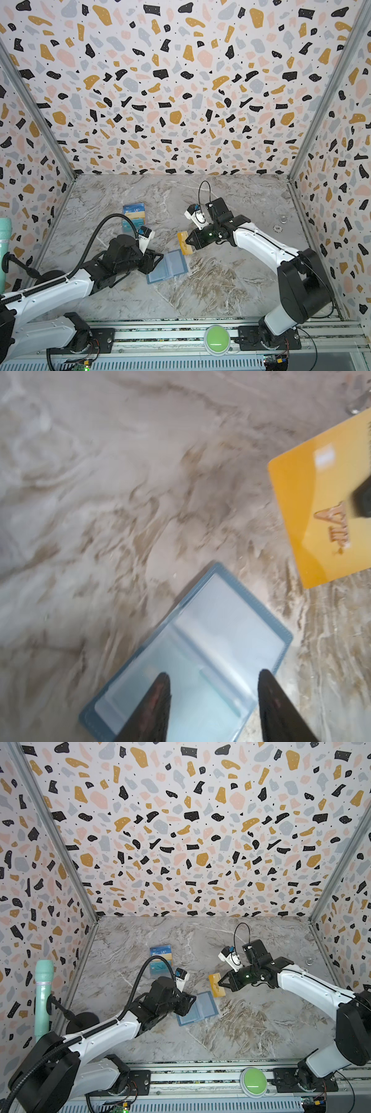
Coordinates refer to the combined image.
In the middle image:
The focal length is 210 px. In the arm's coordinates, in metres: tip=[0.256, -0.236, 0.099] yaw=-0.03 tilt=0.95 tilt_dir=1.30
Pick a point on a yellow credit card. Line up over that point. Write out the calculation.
Yellow credit card: at (328, 506)
Going straight down, the gripper lands at: (181, 677)
Offset right in the image ≈ 0.055 m
Offset up in the image ≈ 0.081 m
Image right, in the arm's axes = (cos(yaw), sin(yaw)) = (cos(-0.03), sin(-0.03)) = (1.000, -0.030)
Image up, in the arm's axes = (-sin(yaw), cos(yaw)) = (0.030, 1.000)
Move = offset right · image right + offset up · image up = 0.055 · (1.000, -0.030) + 0.081 · (0.030, 1.000) = (0.057, 0.079) m
New position = tip + move = (0.256, -0.236) + (0.057, 0.079) = (0.313, -0.157) m
Length of the move = √(0.057² + 0.079²) = 0.097 m
Lined up before moving (within 0.02 m)? 0.097 ≥ 0.02, so no
